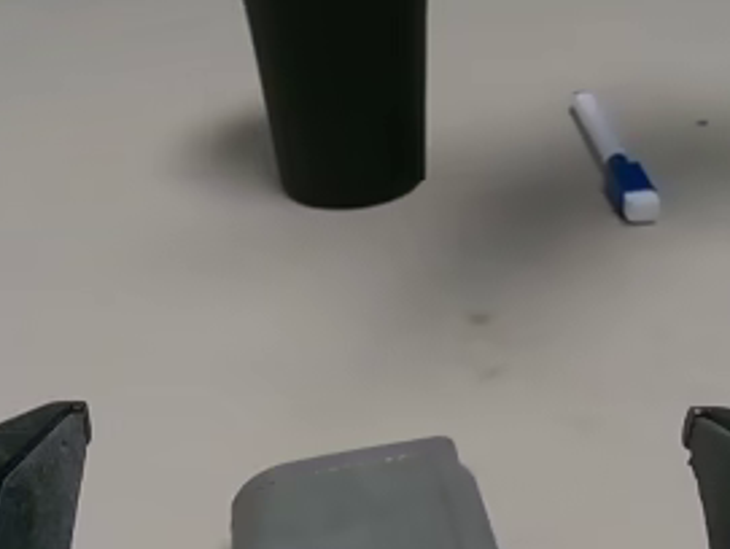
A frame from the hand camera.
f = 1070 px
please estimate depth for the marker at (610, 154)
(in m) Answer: 0.420
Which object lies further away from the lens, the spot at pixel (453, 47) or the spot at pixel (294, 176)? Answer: spot at pixel (453, 47)
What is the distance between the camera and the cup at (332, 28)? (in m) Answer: 0.374
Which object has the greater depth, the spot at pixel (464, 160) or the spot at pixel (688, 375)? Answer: spot at pixel (464, 160)
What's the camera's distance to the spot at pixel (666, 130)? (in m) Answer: 0.450
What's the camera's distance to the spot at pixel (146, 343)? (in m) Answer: 0.349
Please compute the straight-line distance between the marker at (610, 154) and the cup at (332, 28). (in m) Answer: 0.123
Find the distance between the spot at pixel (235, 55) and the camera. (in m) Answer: 0.592
